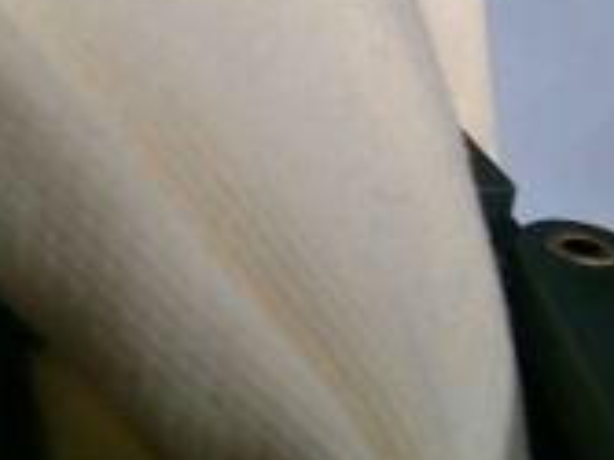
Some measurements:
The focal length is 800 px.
The estimated distance from the cloth at (185, 108) to the spot at (612, 167) is 34 cm.
Of the two, the spot at (612, 167) and the cloth at (185, 108), the one nearest the camera is the cloth at (185, 108).
Of the spot at (590, 160) and the spot at (387, 196), the more remote from the camera is the spot at (590, 160).
